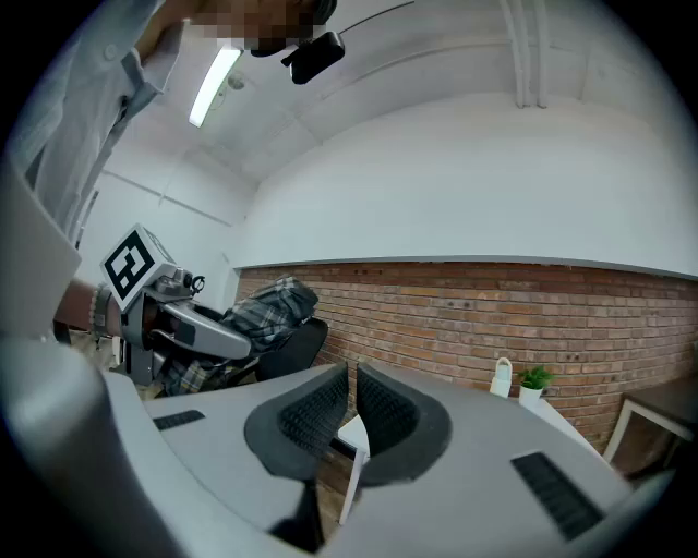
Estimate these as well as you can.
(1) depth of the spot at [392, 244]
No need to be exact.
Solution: Approximately 41 inches.
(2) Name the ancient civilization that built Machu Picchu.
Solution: Machu Picchu was built by the Inca.
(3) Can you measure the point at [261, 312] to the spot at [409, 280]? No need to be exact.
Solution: My estimate is 40 inches.
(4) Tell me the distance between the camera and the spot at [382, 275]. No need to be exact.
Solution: Approximately 47 inches.
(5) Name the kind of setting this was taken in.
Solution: An indoor room with brick and white walls
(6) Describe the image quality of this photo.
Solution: The photo is fairly clear but has strong fisheye distortion and dark corners.
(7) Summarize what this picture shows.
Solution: A wide-angle view past dark gripper fingers shows a person in a light shirt beside another gripper device with a black-and-white marker cube, in a room with a chair draped in plaid fabric and a small green plant near a brick wall.
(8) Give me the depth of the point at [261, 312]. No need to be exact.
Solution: About 7 inches from the camera.
